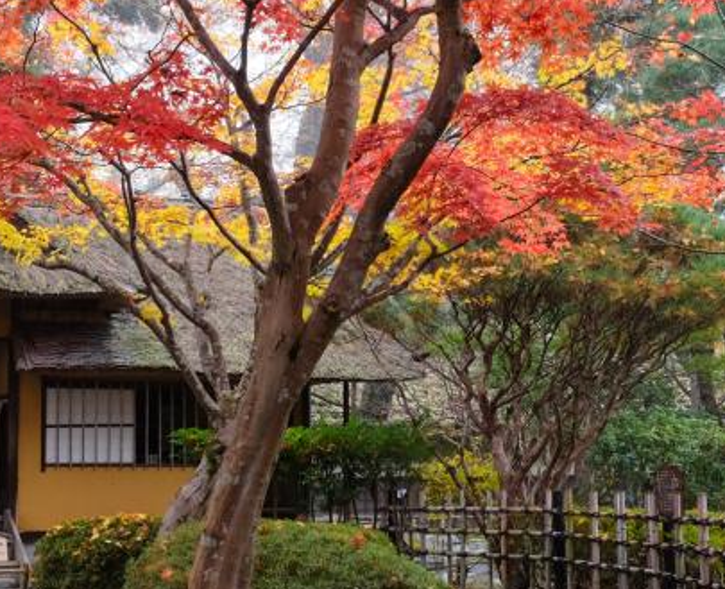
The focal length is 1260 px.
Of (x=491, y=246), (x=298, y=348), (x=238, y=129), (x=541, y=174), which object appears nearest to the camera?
(x=298, y=348)

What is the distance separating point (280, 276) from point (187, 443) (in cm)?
963

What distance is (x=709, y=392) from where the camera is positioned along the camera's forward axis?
2400cm

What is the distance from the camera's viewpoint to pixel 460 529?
1359 centimetres

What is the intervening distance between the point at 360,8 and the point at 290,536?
3.88 meters

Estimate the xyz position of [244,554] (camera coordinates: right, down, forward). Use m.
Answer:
(-0.59, 1.29, 6.26)

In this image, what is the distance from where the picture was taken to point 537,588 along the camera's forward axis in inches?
511

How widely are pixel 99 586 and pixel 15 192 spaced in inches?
173

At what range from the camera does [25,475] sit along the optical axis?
17.1 m

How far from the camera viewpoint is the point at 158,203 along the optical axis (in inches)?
476

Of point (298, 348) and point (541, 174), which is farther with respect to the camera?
point (541, 174)

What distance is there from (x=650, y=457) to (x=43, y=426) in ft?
31.9

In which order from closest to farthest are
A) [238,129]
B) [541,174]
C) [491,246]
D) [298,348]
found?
[298,348], [541,174], [238,129], [491,246]

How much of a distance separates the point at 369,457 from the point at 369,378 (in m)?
3.34

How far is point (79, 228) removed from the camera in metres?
14.4

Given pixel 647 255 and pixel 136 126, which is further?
pixel 647 255

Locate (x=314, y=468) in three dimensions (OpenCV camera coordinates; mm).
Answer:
(-584, 2084, 15118)

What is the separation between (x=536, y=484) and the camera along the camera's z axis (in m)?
16.7

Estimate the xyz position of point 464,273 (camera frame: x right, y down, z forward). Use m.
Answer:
(1.16, -0.25, 14.49)

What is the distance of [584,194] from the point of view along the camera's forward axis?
892cm

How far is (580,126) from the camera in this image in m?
8.07

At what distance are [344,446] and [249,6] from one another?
372 inches
